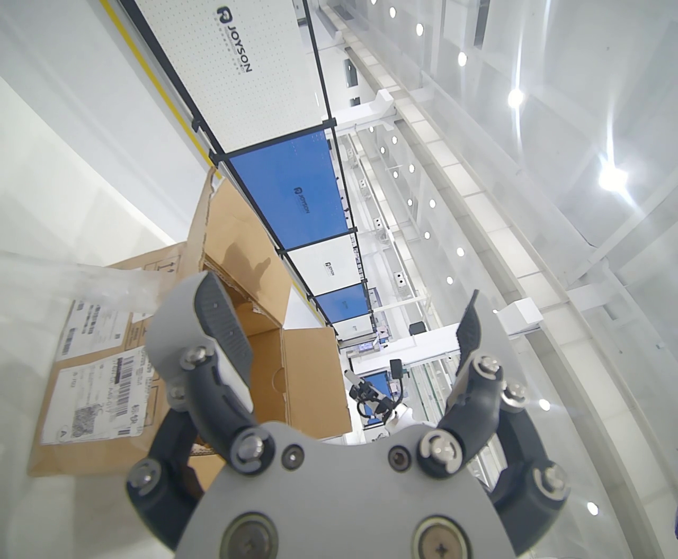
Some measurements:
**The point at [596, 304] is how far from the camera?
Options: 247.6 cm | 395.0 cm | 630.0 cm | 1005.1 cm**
395.0 cm

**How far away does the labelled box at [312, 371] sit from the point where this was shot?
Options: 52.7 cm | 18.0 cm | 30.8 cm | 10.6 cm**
52.7 cm

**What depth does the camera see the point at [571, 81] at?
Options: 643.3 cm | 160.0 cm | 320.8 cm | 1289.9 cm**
320.8 cm

